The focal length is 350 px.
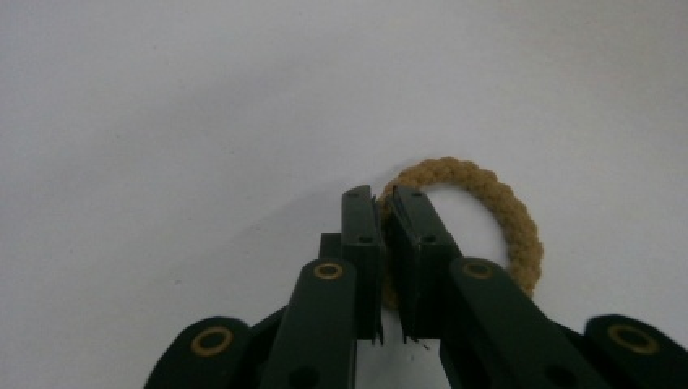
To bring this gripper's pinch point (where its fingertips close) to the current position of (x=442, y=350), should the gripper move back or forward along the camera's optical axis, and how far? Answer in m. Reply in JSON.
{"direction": "back", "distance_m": 0.037}

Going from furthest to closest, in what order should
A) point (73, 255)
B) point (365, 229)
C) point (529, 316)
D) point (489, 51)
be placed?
1. point (489, 51)
2. point (73, 255)
3. point (365, 229)
4. point (529, 316)

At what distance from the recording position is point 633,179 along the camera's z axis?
132 millimetres

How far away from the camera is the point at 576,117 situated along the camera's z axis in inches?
5.57

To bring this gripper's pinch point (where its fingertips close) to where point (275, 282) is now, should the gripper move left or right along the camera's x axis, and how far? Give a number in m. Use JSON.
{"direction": "left", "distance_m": 0.031}

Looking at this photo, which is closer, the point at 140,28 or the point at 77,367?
the point at 77,367

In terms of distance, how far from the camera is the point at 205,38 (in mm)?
144

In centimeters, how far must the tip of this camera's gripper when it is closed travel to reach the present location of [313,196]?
2.2

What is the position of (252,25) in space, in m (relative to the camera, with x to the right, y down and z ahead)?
(-0.039, -0.072, 0.149)

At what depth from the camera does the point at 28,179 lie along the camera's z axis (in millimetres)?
116

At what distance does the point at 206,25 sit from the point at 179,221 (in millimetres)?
86

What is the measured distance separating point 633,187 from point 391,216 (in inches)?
4.07

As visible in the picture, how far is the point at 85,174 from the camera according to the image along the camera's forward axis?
118 mm

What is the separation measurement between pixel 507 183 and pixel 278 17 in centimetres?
11.6

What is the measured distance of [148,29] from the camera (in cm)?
14.4

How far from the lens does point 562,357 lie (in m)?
0.050

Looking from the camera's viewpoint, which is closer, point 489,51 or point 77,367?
point 77,367

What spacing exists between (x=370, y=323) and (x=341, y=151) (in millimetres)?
67

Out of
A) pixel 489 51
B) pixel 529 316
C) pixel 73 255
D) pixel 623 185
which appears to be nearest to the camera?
pixel 529 316

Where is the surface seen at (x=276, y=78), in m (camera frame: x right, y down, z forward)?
(-0.027, -0.046, 0.139)

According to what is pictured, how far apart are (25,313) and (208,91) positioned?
91mm

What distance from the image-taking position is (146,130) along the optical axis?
0.126 metres

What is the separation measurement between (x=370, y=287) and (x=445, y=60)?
0.367 ft

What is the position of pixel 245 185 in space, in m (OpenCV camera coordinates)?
(-0.034, -0.003, 0.121)

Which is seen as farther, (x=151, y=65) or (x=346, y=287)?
(x=151, y=65)

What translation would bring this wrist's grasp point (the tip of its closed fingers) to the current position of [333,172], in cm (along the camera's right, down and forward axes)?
(-1.3, -1.5, 1.1)

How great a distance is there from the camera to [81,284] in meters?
0.105
